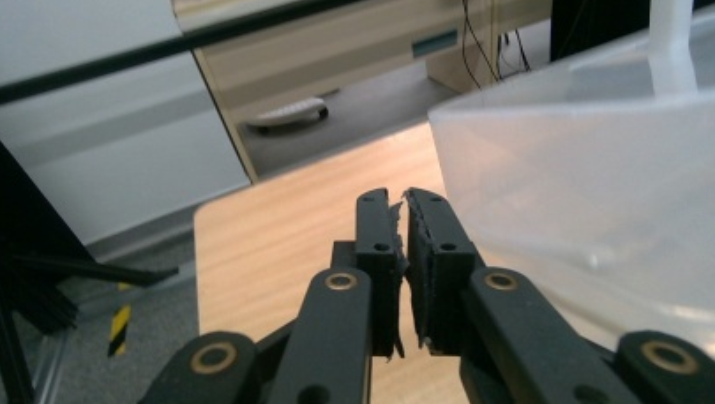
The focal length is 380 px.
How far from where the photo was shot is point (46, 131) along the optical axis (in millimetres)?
1224

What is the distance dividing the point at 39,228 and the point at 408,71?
6.512 feet

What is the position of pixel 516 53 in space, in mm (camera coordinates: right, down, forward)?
(792, -739, 1890)

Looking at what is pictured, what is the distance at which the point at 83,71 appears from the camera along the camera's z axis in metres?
0.92

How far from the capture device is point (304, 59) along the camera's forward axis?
1.44 m

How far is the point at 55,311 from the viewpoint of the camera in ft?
3.86

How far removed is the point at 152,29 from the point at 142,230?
29.76 inches

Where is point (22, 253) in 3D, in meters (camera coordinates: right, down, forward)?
(-0.964, 0.147, 1.099)

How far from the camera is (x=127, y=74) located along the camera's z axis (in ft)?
4.02

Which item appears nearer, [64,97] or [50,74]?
[50,74]

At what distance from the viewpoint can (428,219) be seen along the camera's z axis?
91mm

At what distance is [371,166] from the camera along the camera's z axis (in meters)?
0.54

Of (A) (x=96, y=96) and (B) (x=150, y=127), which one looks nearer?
(A) (x=96, y=96)

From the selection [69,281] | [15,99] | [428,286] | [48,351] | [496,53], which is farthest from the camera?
[496,53]

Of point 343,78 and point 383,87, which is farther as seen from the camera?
point 383,87

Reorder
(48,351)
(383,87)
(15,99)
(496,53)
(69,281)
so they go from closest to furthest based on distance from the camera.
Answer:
1. (15,99)
2. (48,351)
3. (69,281)
4. (496,53)
5. (383,87)

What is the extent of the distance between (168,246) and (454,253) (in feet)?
5.25

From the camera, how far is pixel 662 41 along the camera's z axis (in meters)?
0.18

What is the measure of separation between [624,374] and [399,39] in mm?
1644

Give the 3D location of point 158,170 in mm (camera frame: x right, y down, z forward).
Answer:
(-738, -118, 1416)

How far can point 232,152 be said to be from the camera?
1.49 metres

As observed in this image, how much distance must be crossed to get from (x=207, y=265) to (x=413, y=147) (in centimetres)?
31.9

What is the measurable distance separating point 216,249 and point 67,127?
3.733ft
